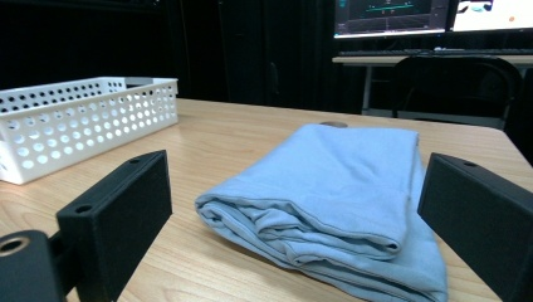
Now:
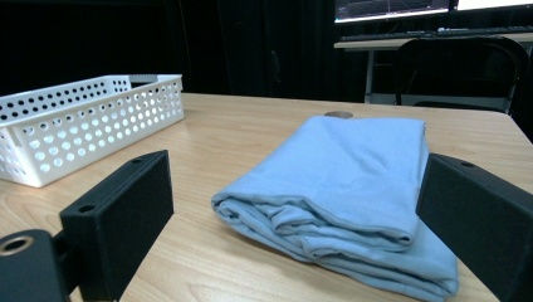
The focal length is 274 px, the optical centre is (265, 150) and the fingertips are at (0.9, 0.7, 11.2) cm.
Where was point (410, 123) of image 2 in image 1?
[403, 134]
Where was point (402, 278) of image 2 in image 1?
[389, 289]
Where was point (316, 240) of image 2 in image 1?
[300, 246]
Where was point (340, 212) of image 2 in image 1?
[326, 217]
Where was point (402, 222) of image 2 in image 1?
[390, 229]
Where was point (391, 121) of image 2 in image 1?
[385, 131]
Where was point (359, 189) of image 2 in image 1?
[348, 196]
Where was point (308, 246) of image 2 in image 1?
[292, 251]
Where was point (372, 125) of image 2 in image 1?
[366, 134]
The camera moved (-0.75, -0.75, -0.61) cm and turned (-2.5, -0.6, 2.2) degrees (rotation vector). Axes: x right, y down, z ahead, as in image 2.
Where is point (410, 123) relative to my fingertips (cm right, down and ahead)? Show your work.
Match in image 1: (403, 134)
Lens distortion: small
With the camera's turn undone = (403, 134) rotated by (2.5, 0.6, -2.2) degrees = (406, 116)
Parallax in y = 116 - 123 = -7 px, too small to triangulate
Estimated depth ≈ 32.0 cm
Right of the camera = (x - centre x) × depth / focal length = (410 - 265) × 32.0 / 274 = 16.9 cm
Down from the camera = (y - centre y) × depth / focal length = (123 - 150) × 32.0 / 274 = -3.2 cm
Offset = (right, down, depth) - fingertips = (16.9, -3.2, 32.0) - (0.9, 0.7, 11.2) = (16.0, -3.9, 20.8) cm
Between the fingers? no
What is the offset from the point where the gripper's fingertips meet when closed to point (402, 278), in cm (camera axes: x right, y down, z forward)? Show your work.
Match in image 1: (389, 289)
Lens distortion: small
With the camera's turn undone = (389, 289) rotated by (2.5, 0.6, -2.2) degrees = (395, 270)
Parallax in y = 270 - 278 = -8 px, too small to triangulate
Estimated depth ≈ 16.3 cm
Right of the camera = (x - centre x) × depth / focal length = (402 - 265) × 16.3 / 274 = 8.2 cm
Down from the camera = (y - centre y) × depth / focal length = (278 - 150) × 16.3 / 274 = 7.6 cm
Offset = (right, down, depth) - fingertips = (8.2, 7.6, 16.3) - (0.9, 0.7, 11.2) = (7.3, 6.9, 5.1) cm
Between the fingers? no
